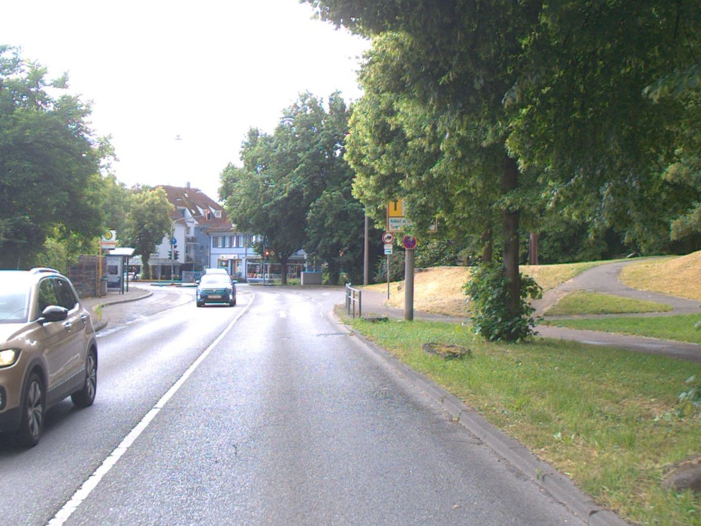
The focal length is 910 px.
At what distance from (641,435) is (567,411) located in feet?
7.47

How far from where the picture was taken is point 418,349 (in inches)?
632

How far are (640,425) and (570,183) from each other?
3195mm

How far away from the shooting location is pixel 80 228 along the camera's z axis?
2667 centimetres

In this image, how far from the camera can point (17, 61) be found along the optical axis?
2480 centimetres

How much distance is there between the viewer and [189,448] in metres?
7.95

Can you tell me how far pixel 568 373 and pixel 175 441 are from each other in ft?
22.5

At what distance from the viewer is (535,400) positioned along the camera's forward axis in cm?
1024

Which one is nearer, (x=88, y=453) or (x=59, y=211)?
(x=88, y=453)

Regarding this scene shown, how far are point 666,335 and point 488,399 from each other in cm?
1461

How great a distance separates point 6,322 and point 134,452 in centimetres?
199

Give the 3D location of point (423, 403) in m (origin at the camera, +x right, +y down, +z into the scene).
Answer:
(0.87, 1.59, 10.84)

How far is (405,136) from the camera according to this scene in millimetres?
18845

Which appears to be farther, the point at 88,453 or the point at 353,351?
the point at 353,351

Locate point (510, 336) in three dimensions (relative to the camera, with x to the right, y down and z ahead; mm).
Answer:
(3222, 1414, 18569)

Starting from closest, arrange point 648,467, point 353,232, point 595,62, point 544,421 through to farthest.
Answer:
point 648,467 < point 544,421 < point 595,62 < point 353,232

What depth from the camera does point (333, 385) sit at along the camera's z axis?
12597 millimetres

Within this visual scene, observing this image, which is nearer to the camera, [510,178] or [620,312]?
[510,178]

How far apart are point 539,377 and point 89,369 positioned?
615 cm

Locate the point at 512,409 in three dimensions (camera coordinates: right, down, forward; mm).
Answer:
(1708, 1474, 9687)

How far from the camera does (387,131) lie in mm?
19012

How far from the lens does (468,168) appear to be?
15887 millimetres

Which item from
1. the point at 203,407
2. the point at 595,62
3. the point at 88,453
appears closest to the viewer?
the point at 88,453
